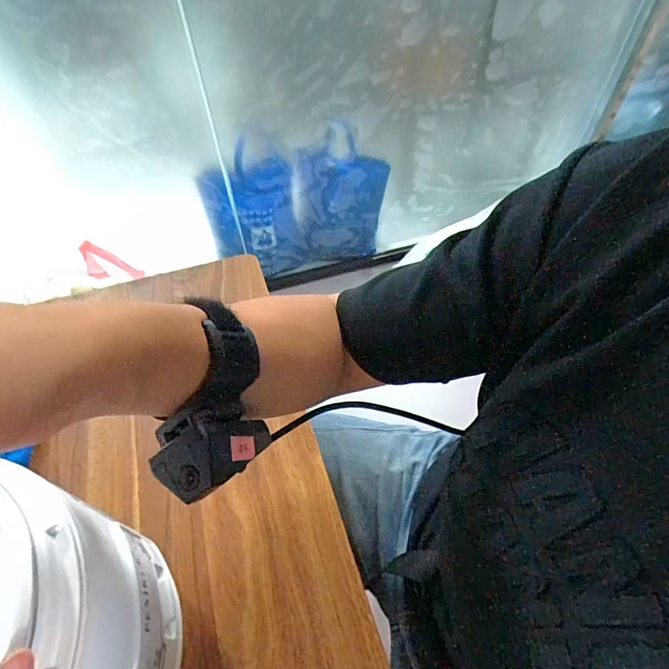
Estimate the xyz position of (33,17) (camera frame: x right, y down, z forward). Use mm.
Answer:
(-577, -606, 794)

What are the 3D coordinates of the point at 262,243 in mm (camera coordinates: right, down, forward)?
(-239, -301, 1374)

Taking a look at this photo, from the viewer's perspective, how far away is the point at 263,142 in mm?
1111

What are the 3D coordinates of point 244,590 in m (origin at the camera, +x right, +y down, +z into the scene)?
(-0.074, 0.212, 0.344)

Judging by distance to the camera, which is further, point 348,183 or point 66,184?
point 348,183

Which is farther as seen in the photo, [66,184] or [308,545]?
[66,184]

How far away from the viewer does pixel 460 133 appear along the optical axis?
1288 mm

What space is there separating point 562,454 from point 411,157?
1167 mm

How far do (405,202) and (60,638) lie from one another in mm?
1421

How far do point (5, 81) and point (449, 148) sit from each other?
3.768 feet

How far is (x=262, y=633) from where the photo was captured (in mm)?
327

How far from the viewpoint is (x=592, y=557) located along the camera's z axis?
0.322m

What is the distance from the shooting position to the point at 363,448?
0.575 m

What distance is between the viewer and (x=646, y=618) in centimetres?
29.3

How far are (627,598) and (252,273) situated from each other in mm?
509

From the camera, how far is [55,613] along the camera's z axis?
0.614 feet

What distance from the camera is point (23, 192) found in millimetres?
1076

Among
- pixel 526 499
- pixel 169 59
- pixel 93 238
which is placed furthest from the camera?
pixel 93 238

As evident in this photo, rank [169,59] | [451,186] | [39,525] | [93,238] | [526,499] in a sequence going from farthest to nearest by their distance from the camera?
[451,186] → [93,238] → [169,59] → [526,499] → [39,525]

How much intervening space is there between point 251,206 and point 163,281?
2.489 ft

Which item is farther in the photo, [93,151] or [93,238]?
[93,238]

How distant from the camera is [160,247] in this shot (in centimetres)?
130.2

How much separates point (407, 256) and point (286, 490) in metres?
1.271
